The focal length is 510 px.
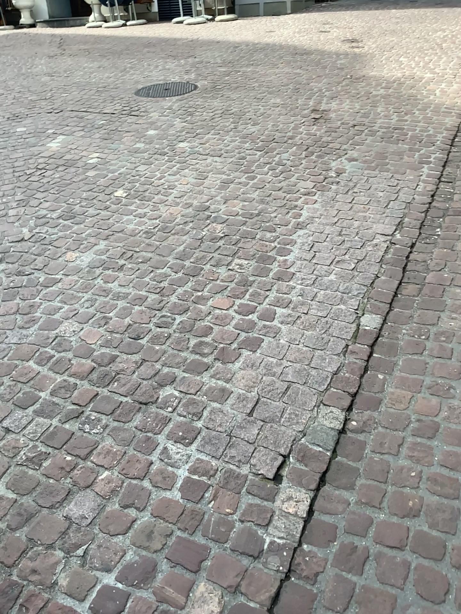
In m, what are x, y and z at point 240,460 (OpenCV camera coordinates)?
(0.04, 0.53, 1.69)

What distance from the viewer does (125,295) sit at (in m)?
2.55

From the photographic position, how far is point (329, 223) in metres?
3.01

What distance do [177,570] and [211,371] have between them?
0.79 metres

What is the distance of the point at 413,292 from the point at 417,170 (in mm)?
1551

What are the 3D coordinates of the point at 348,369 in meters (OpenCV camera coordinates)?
(0.47, 0.27, 2.02)

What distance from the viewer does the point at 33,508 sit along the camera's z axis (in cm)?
160

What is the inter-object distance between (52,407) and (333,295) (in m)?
1.34

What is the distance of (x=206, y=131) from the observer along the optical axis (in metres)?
4.61

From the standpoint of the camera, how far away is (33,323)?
2422mm

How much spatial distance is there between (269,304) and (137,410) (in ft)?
2.72

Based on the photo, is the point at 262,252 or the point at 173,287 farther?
the point at 262,252

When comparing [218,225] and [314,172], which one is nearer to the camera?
[218,225]

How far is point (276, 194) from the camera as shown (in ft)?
11.1

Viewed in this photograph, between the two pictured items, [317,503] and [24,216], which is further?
[24,216]

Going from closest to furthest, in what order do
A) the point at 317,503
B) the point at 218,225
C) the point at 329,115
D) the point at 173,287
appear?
1. the point at 317,503
2. the point at 173,287
3. the point at 218,225
4. the point at 329,115

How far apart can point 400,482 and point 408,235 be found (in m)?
1.63

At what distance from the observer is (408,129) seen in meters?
4.29

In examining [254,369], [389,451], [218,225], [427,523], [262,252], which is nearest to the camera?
[427,523]

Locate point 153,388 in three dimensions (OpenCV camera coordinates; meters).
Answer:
(-0.30, 0.34, 1.99)

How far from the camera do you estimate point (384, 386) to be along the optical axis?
1.93 metres

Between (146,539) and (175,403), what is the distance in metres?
0.54

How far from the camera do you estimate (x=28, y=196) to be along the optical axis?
12.1ft
